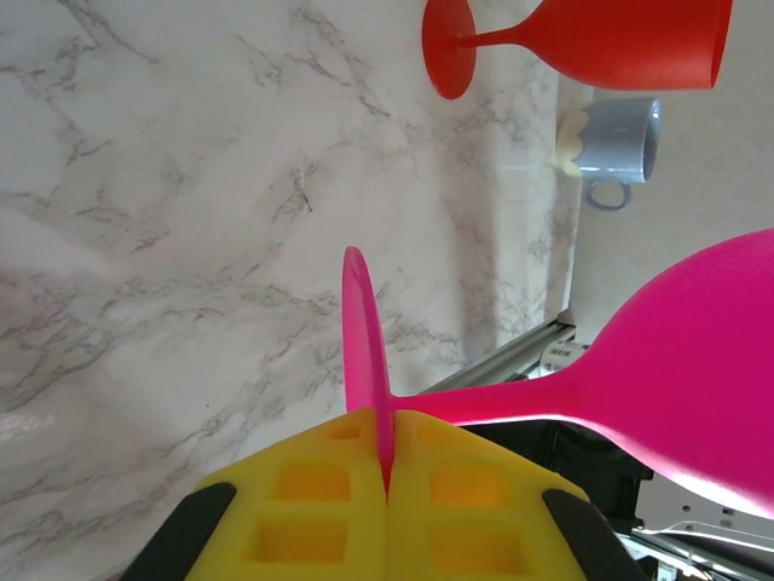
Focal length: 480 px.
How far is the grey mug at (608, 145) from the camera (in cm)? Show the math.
True span ≈ 12.5 cm
Edges: (608, 99), (608, 210)
Span in the image = 210 - 99 = 111 px
Distance = focal length * true span / span in the image = 480 * 12.5 / 111 = 54.1 cm
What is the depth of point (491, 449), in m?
0.074
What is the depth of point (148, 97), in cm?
18.3
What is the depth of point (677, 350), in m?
0.110
